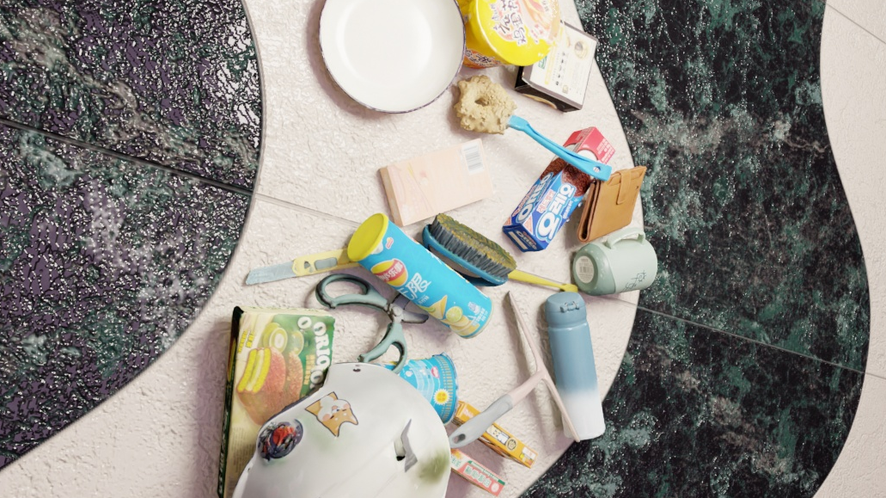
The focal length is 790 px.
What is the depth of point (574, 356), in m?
1.16
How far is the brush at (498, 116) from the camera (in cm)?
111.1
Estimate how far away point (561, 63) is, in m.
1.13
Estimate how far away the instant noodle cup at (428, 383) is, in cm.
104.2
